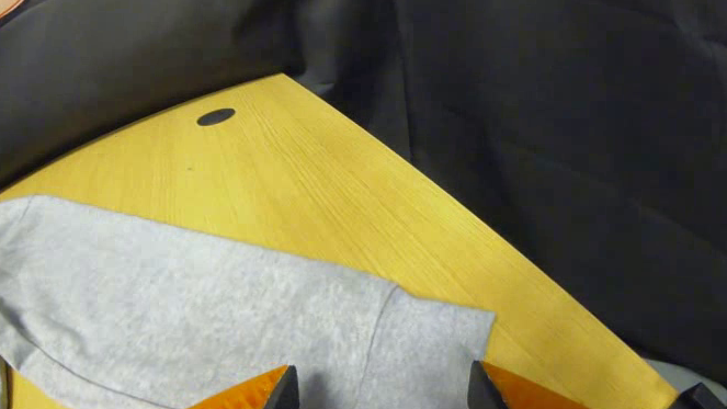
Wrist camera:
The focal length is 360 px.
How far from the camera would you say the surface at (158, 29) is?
460 mm
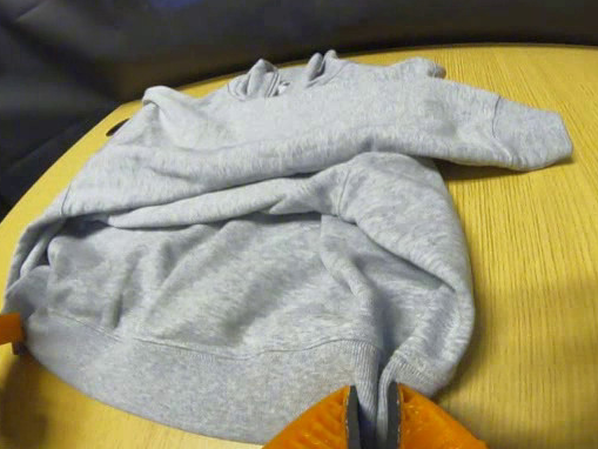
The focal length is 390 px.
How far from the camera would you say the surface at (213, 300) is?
213 mm
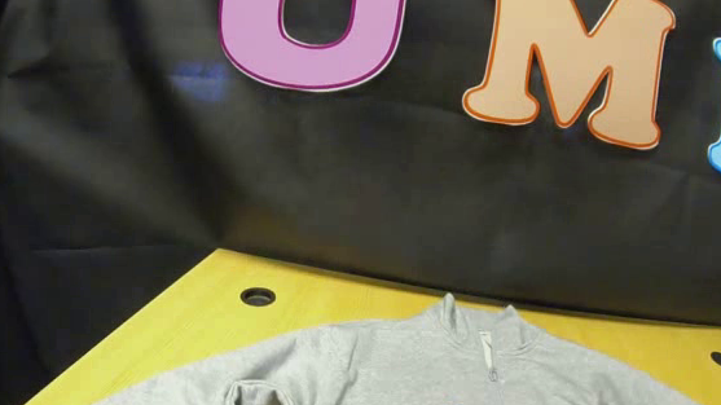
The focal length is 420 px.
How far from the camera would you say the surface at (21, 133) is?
526 mm
